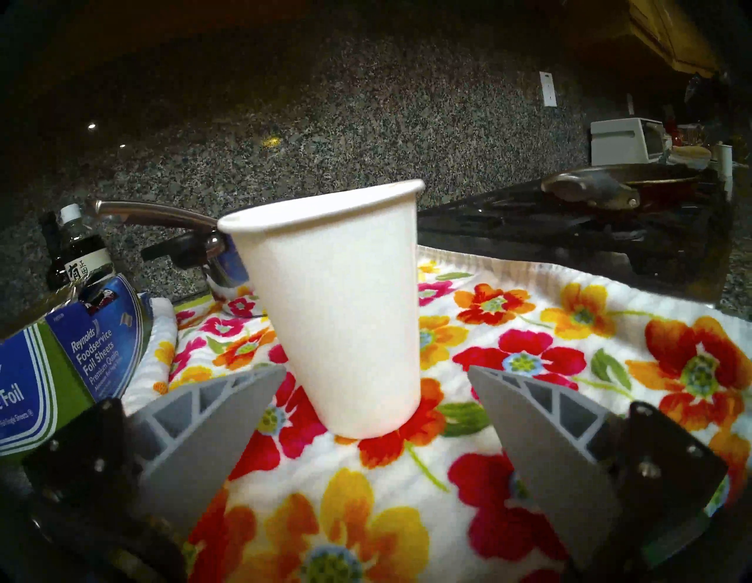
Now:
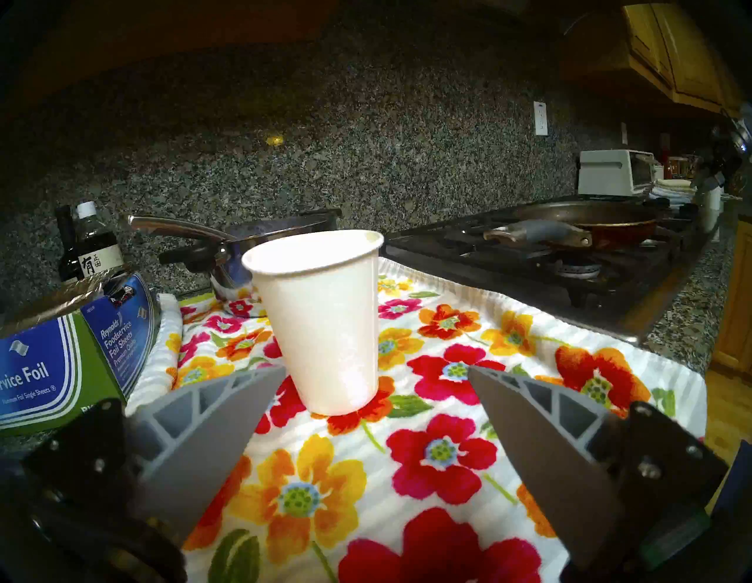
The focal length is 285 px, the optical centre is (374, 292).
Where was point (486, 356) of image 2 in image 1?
[554, 342]
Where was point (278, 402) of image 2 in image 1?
[288, 422]
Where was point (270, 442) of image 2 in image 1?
[281, 482]
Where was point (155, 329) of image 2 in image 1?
[145, 338]
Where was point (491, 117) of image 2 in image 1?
[498, 88]
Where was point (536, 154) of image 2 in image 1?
[547, 126]
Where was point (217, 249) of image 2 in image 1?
[208, 239]
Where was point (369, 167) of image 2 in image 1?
[373, 147]
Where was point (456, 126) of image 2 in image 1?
[462, 99]
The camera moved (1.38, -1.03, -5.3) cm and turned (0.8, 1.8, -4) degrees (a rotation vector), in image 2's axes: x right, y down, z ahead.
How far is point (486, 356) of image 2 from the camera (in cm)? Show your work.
Match in image 1: (554, 342)
Lens distortion: too large to triangulate
Estimated depth: about 22.0 cm
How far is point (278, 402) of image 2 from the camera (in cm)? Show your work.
Match in image 1: (288, 422)
Lens distortion: small
Without the rotation = (288, 422) rotated by (-0.8, -1.8, 4) degrees = (268, 421)
Parallax in y = 421 - 402 = 19 px
Pixels from centre = 421 - 292 = 129 px
Depth = (focal length * move down - pixels from centre * move ahead) / parallax = (285 * (-1.03) - 129 * (-5.3)) / 19 = (-293.55 - (-683.7)) / 19 = 390.15 / 19 = 20.5 cm
